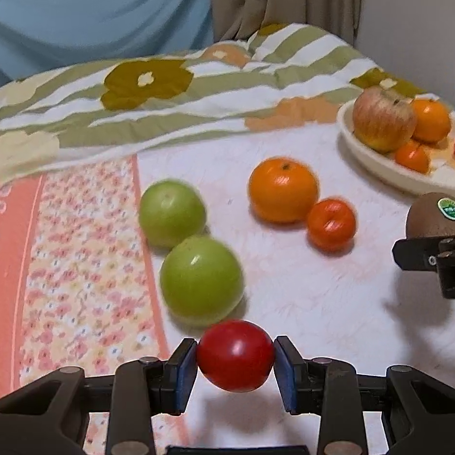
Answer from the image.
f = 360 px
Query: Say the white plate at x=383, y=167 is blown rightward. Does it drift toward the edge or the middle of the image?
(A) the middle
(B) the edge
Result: (B)
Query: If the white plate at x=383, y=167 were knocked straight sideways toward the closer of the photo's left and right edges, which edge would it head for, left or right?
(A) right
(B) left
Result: (A)
